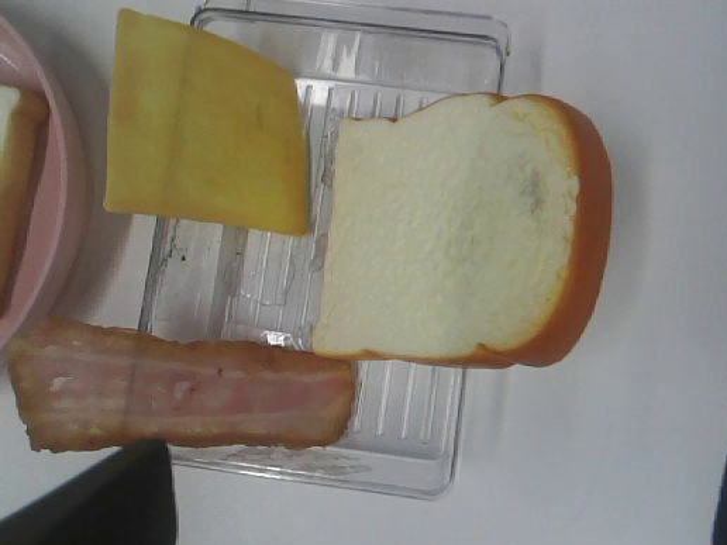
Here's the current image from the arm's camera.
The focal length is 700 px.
**Would denying that the reddish-brown bacon strip is to the left of the bread slice near (471, 224) be a mistake?**
yes

**An instruction says 'move ___ from the bread slice near (471, 224) to reach the reddish-brown bacon strip' in the camera's view. Which word would make it wrong, right or left?**
right

**Would nudging the yellow cheese slice near (204, 133) a little to the left in the camera's view make the gap between the yellow cheese slice near (204, 133) and the gripper larger or smaller?**
larger

